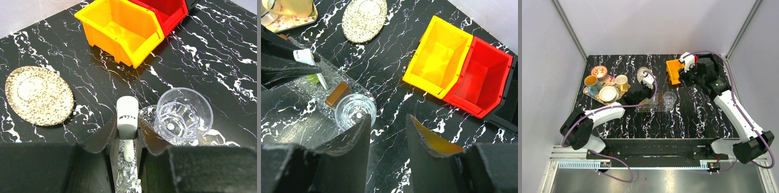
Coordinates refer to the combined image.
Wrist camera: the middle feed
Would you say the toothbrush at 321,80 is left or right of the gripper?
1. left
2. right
1. left
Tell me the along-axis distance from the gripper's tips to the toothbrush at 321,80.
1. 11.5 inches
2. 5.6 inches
2. 5.6 inches
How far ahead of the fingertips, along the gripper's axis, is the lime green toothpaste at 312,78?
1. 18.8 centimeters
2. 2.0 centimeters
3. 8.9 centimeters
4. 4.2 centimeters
1. 18.8 centimeters
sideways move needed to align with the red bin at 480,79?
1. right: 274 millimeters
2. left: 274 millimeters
1. right: 274 millimeters
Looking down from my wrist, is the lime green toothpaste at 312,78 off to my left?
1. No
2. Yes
2. Yes
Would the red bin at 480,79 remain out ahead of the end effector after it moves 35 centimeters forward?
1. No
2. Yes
1. No
